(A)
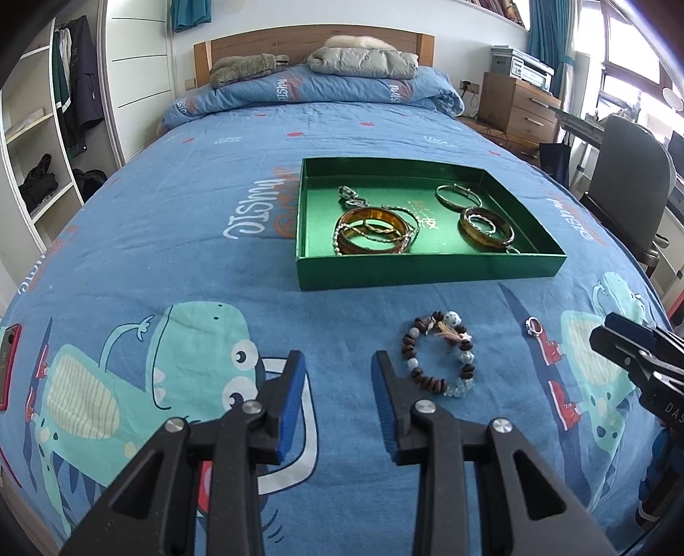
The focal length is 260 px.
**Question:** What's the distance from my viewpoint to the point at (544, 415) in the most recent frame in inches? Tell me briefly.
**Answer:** 5.5 in from the camera.

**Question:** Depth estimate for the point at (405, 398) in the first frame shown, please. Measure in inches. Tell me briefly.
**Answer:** I'd say 3.2 in.

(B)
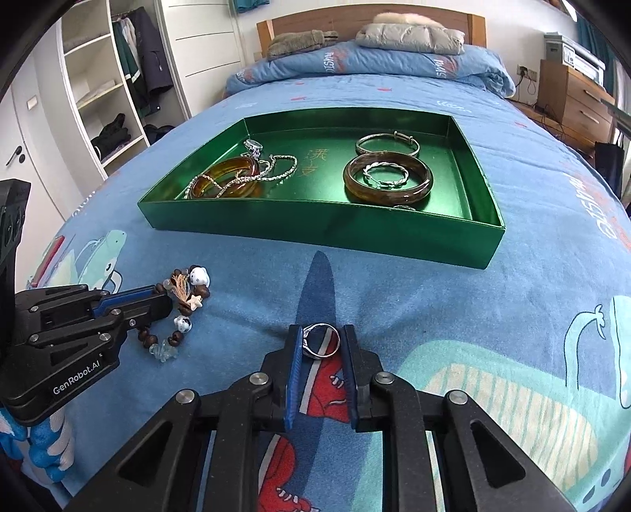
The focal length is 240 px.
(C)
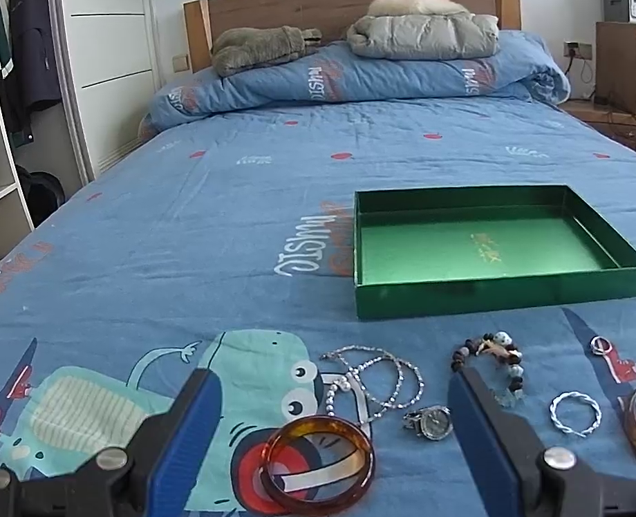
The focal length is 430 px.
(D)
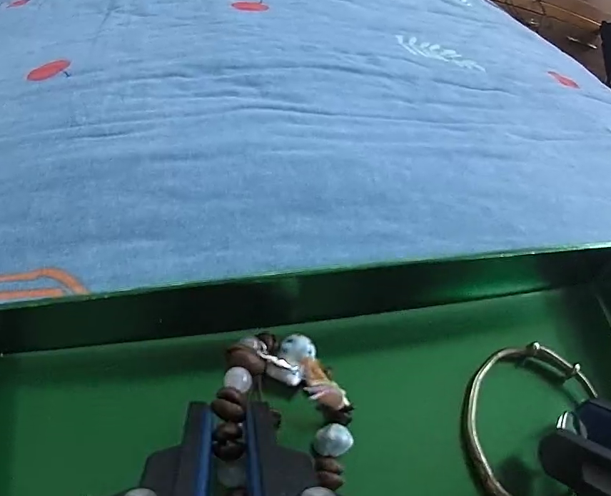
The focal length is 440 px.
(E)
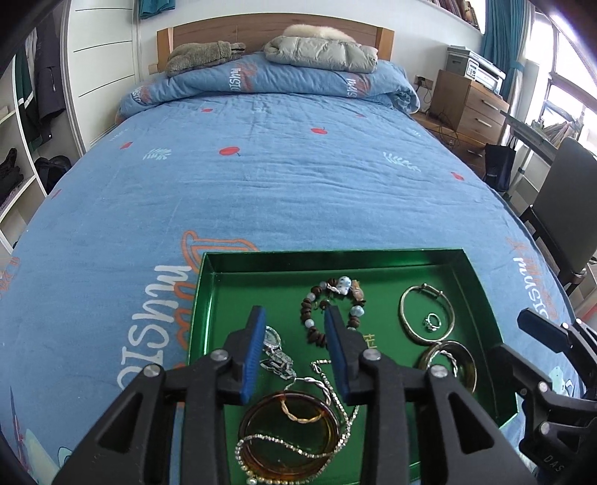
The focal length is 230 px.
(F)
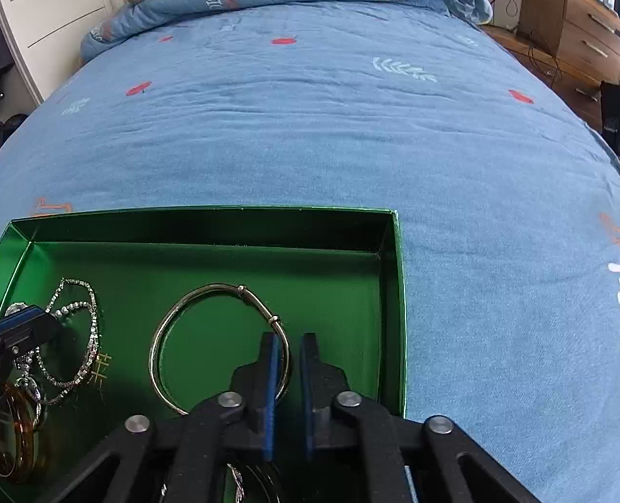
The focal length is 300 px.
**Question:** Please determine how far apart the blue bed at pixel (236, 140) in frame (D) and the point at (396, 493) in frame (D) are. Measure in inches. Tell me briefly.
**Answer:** That's roughly 8.1 in.

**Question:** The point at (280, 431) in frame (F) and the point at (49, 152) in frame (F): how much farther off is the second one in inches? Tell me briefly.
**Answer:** I'd say 7.0 in.

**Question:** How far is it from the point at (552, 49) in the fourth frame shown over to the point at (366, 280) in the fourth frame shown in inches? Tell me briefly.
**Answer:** About 25.9 in.

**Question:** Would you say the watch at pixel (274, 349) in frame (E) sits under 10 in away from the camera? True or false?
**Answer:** True.

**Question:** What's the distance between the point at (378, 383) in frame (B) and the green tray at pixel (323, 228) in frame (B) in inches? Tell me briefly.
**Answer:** The distance is about 3.7 in.

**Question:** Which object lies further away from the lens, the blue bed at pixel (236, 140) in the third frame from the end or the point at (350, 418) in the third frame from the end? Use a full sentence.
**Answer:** The blue bed at pixel (236, 140) in the third frame from the end, it's more distant.

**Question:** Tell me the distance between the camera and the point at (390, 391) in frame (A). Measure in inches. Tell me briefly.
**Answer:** Somewhere near 3.4 in.

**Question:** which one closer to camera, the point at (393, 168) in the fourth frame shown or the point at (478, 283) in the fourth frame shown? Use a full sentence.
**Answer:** The point at (478, 283) in the fourth frame shown is nearer.

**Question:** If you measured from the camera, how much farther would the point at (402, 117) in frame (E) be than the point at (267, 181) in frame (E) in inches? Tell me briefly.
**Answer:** About 19.1 in further away.

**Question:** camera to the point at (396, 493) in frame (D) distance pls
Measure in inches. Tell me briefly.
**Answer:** Approximately 5.0 in.

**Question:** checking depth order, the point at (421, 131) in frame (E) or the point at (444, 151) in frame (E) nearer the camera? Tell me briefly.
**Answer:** Closer: the point at (444, 151) in frame (E)

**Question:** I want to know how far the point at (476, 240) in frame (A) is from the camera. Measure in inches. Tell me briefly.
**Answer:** 10.6 in.

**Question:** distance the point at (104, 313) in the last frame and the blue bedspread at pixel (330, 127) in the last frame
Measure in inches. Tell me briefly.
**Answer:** The distance is about 8.7 in.

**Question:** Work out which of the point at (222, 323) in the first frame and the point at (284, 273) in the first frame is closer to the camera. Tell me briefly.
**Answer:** The point at (222, 323) in the first frame, it seems.

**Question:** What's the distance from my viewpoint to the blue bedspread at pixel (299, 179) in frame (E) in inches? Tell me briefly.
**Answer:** Roughly 14.2 in from the viewpoint.

